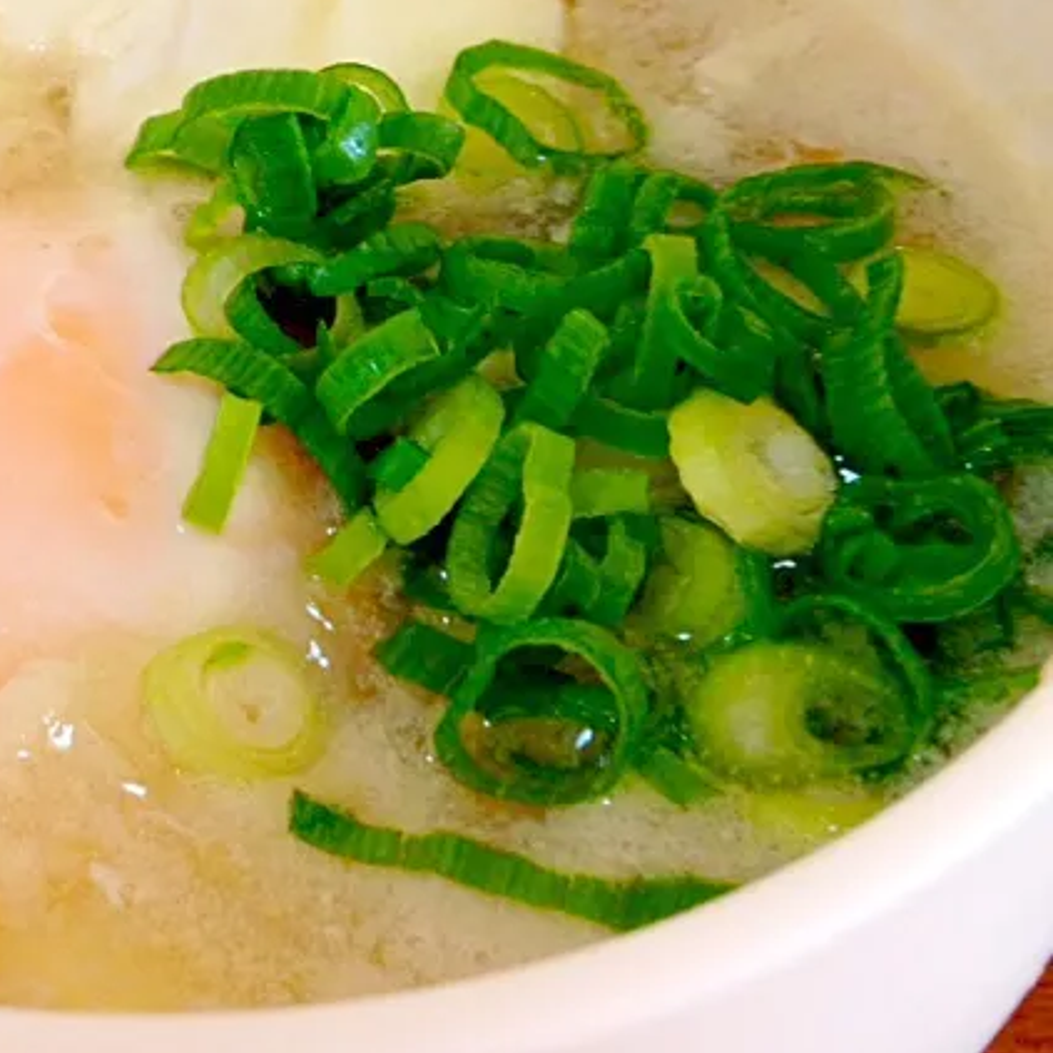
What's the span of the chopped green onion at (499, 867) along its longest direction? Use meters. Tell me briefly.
It's about 0.028 metres long.

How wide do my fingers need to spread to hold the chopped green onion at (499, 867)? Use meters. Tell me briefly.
I'd put it at 0.003 metres.

